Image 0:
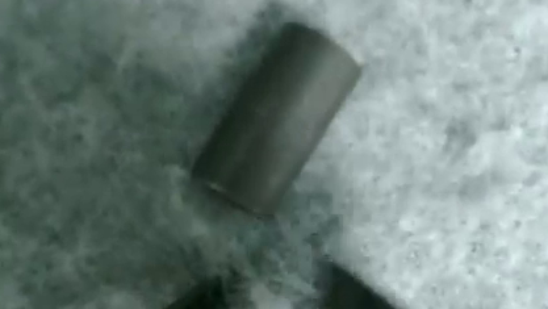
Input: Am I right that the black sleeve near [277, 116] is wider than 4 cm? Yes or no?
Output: No.
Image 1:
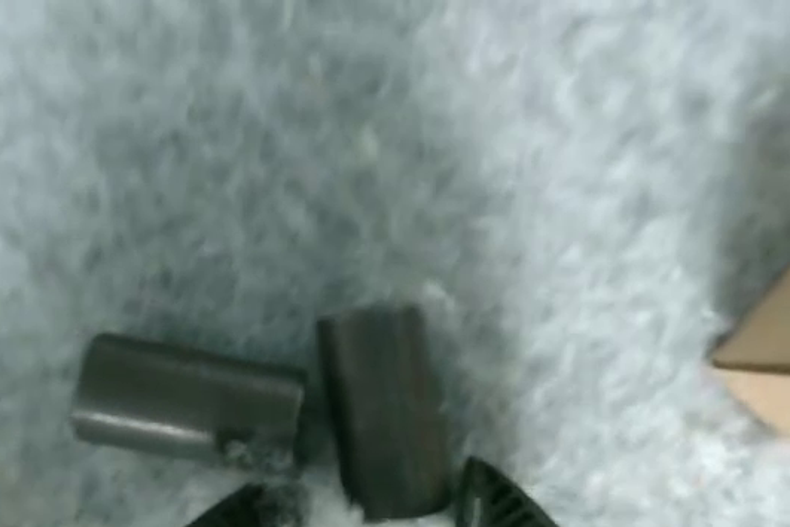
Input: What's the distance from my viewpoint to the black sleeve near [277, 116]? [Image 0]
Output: Around 10.8 cm.
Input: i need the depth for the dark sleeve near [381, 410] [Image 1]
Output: Around 10.5 cm.
